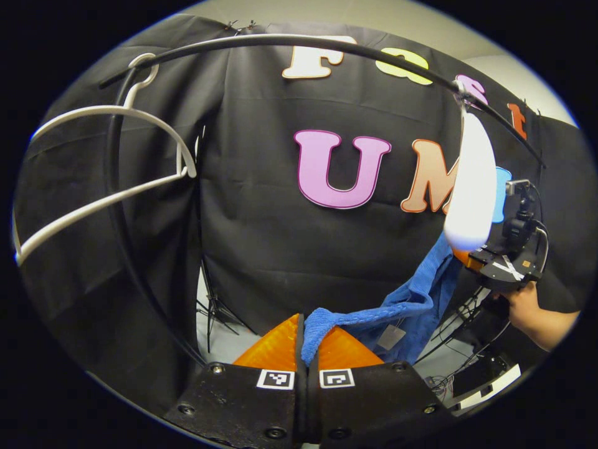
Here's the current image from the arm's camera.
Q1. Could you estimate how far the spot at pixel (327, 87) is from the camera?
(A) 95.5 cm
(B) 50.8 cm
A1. B

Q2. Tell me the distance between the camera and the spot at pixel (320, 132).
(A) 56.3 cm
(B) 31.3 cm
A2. A

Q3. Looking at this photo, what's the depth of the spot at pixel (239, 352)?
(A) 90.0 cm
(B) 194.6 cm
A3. A

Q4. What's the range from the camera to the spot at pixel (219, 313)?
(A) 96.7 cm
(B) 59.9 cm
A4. A

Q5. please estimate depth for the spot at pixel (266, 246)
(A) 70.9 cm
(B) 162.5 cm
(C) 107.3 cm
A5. A

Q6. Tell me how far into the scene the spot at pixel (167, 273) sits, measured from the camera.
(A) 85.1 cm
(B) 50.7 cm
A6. B

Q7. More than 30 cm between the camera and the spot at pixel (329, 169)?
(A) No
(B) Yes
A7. B

